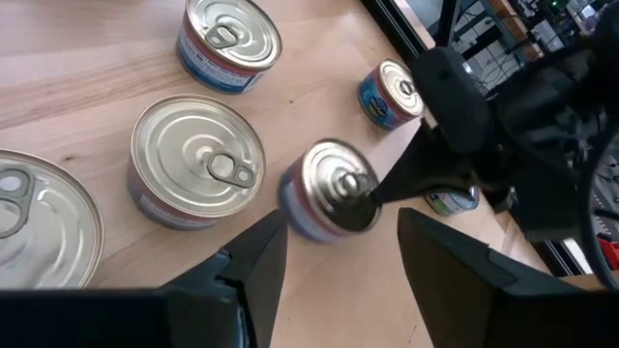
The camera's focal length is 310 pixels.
**Question:** Calculate the distance from the surface at (519, 16) to the surface at (304, 279). [cm] A rough figure will do. Answer in a sentence.
**Answer:** Taking depth into account, the surface at (519, 16) and the surface at (304, 279) are 173 cm apart.

**Question:** Of the surface at (338, 277) and the surface at (519, 16), which has the smaller depth? Answer in a sentence.
**Answer:** Between the surface at (338, 277) and the surface at (519, 16), the lens is nearest to the surface at (338, 277).

**Question:** How distant is the surface at (338, 277) from the surface at (520, 159) (cm)? A rough figure will do. Answer in a sentence.
**Answer:** The straight-line distance between the surface at (520, 159) and the surface at (338, 277) is 17 cm.

**Question:** Need the closer of the surface at (520, 159) and the surface at (205, 78) to the camera. Answer in a sentence.
**Answer:** Looking at the surface at (520, 159) and the surface at (205, 78), what sits nearer the lens is the surface at (520, 159).

**Question:** Distance from camera: which is greater, the surface at (602, 102) or the surface at (304, 279)? Answer in a sentence.
**Answer:** Looking at the surface at (602, 102) and the surface at (304, 279), the one further back is the surface at (304, 279).

**Question:** Estimate the distance from the camera to the surface at (60, 213). [cm] A rough figure will do. Answer in a sentence.
**Answer:** The surface at (60, 213) appears at a camera distance of 15 cm.

